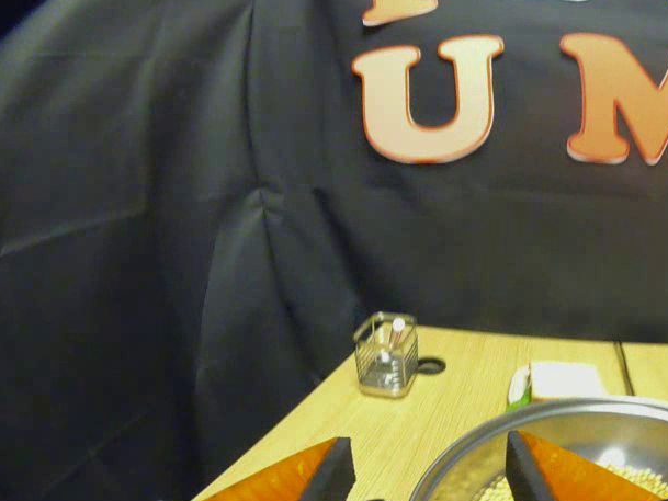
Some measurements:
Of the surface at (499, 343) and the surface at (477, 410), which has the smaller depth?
The surface at (477, 410)
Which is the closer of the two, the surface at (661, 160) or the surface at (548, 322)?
The surface at (661, 160)
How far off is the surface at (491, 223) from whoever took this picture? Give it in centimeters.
56.3 centimetres
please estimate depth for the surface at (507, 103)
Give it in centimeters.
48.7 centimetres
